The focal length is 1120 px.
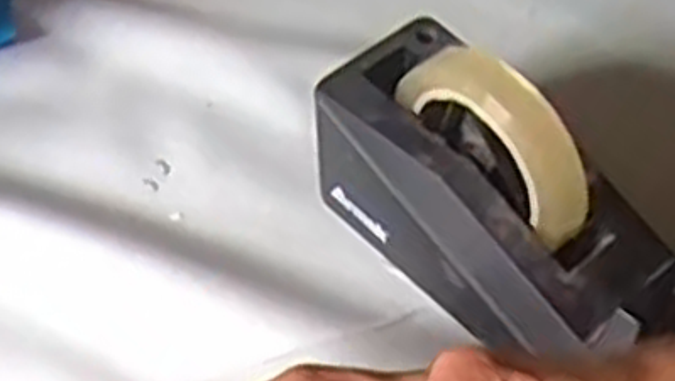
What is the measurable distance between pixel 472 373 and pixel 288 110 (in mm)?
362

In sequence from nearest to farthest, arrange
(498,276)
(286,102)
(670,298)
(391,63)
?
(670,298) < (498,276) < (391,63) < (286,102)

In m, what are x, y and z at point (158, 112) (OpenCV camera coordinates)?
(-0.103, -0.045, 0.645)

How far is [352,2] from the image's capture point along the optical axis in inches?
27.55

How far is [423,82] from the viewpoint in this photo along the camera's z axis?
1.666 ft

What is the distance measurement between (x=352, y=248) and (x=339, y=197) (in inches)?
1.09

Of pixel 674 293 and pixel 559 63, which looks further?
pixel 559 63

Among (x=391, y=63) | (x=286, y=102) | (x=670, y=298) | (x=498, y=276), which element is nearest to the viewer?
(x=670, y=298)

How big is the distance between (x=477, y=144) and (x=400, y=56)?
0.072 meters

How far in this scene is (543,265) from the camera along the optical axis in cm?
48.9

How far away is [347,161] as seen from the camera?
1.790 ft

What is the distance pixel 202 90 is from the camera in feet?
2.148

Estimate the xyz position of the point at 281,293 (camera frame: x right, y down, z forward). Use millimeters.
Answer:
(-28, 52, 566)

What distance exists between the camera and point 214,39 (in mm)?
682

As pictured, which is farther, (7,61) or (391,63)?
(7,61)

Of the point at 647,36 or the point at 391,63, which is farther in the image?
the point at 647,36

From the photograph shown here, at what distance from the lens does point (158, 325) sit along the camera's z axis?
555 millimetres

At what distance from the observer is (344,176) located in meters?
0.558

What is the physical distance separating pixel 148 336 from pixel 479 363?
28.8 cm

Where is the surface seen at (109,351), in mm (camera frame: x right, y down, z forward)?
(-113, 80, 553)

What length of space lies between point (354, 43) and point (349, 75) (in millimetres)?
145

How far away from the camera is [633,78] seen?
0.658m

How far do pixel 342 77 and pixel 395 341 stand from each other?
0.422 ft
